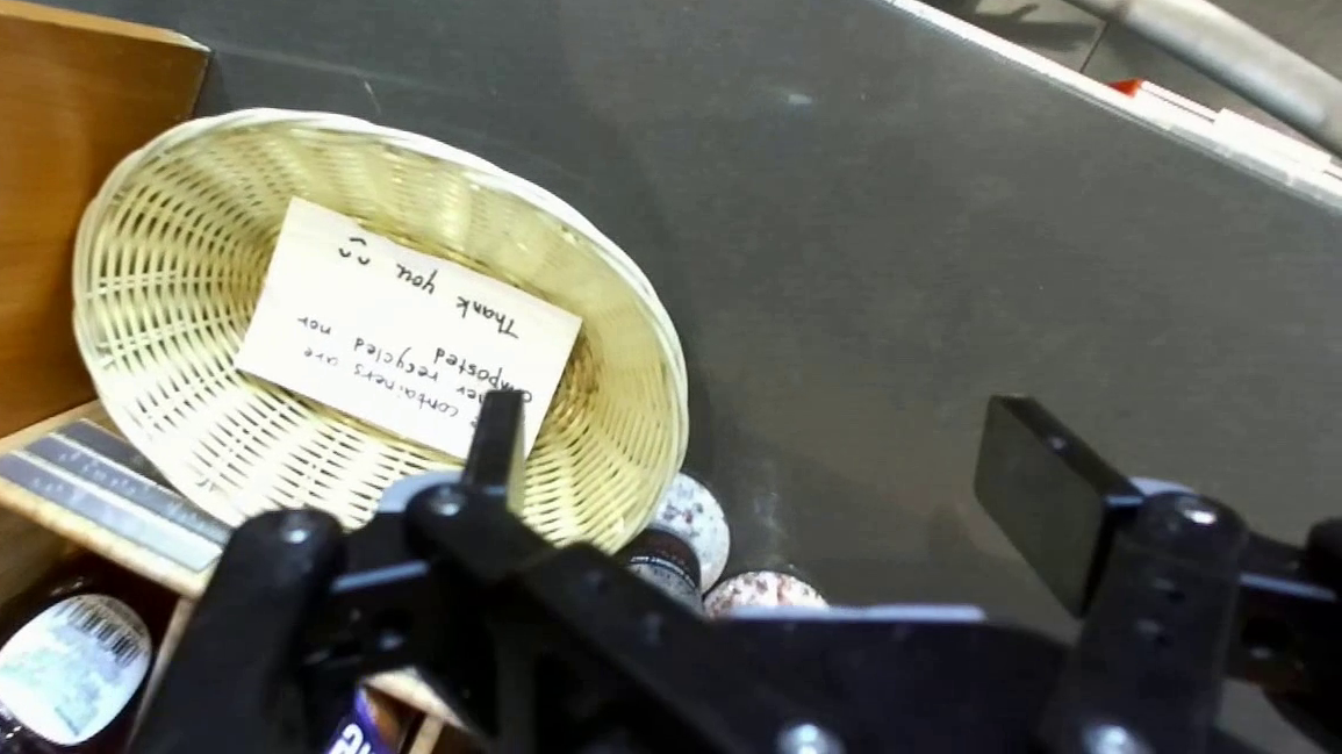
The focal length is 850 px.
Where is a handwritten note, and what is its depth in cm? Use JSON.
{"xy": [389, 334], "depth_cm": 34.6}
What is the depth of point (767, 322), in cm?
34.1
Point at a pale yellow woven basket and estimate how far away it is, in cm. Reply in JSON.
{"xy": [255, 450], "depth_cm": 33.6}
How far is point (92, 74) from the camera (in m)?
0.287
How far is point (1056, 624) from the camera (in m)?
0.350
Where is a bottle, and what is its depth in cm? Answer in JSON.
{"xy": [33, 691], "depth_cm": 30.8}
